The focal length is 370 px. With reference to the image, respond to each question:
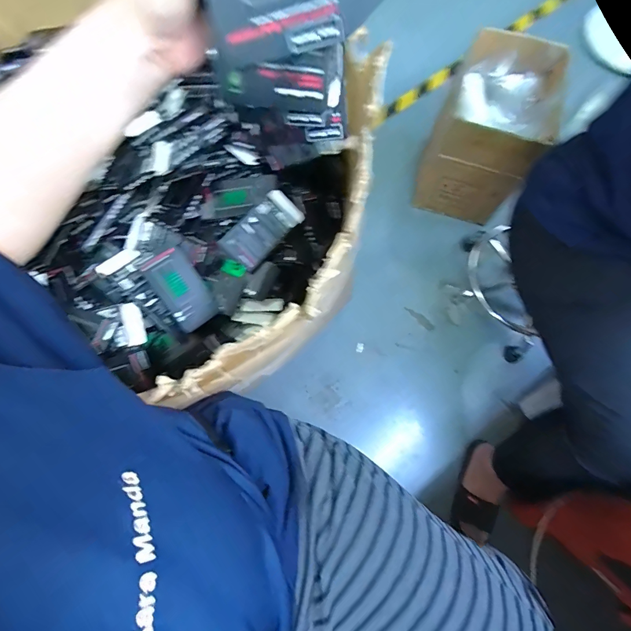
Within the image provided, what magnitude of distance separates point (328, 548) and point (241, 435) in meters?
0.15

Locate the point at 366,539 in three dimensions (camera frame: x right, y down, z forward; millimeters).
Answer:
(55, 242, 398)

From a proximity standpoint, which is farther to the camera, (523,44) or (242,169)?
(523,44)

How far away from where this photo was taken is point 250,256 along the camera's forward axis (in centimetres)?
68.6

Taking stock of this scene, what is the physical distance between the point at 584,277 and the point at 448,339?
511 mm

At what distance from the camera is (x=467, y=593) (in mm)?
396

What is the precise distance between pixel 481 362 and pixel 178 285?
0.82m

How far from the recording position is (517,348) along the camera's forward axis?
38.18 inches

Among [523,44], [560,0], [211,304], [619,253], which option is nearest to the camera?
[619,253]

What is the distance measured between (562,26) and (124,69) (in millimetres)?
1723

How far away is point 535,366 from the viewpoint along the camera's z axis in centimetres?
94.9

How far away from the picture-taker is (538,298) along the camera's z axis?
2.014 feet

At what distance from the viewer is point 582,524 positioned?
749 millimetres

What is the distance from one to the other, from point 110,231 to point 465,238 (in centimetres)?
86.8

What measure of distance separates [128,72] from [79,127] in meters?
0.06

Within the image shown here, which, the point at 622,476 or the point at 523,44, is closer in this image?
the point at 622,476

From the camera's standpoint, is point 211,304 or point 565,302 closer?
point 565,302

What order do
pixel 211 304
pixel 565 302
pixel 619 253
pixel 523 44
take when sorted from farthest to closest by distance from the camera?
pixel 523 44 → pixel 211 304 → pixel 565 302 → pixel 619 253

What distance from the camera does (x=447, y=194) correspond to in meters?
1.04

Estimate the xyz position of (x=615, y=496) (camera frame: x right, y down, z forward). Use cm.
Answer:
(55.4, 33.5, 68.0)

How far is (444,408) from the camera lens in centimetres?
95.5

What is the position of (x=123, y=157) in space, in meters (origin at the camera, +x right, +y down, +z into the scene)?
(-0.345, -0.283, 0.660)

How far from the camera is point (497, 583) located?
41.6 centimetres
